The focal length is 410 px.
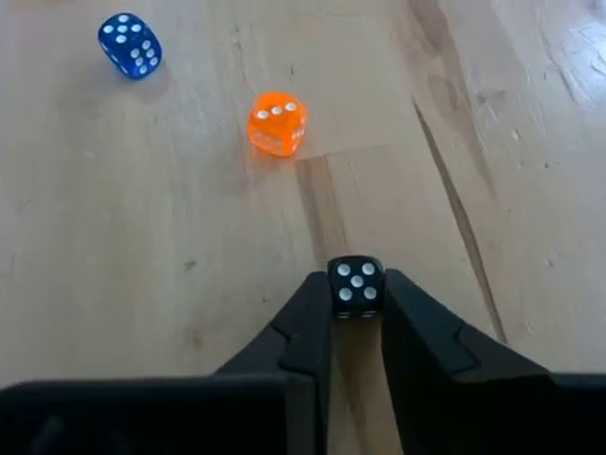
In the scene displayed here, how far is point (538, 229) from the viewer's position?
11.9 cm

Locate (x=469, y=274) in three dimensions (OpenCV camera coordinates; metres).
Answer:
(0.047, 0.013, 0.114)

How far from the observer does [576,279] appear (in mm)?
113

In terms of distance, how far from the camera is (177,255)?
11.6 centimetres

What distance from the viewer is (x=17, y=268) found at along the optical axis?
0.377ft

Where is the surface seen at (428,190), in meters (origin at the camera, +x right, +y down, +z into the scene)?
(0.038, -0.011, 0.124)

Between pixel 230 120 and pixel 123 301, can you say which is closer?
pixel 123 301

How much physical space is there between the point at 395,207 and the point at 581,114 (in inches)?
2.96

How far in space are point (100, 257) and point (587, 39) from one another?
182mm

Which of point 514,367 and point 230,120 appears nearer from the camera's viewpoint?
point 514,367

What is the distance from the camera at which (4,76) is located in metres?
0.139

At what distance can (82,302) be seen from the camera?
0.366 ft

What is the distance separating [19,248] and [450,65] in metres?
0.146

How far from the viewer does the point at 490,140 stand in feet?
0.427

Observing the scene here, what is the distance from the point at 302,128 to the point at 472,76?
0.066 meters

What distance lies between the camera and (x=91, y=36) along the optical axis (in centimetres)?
14.6

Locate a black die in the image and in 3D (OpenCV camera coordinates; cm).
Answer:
[356, 285], at (1.4, 1.5, 10.5)

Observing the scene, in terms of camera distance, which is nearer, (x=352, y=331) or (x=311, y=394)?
(x=311, y=394)
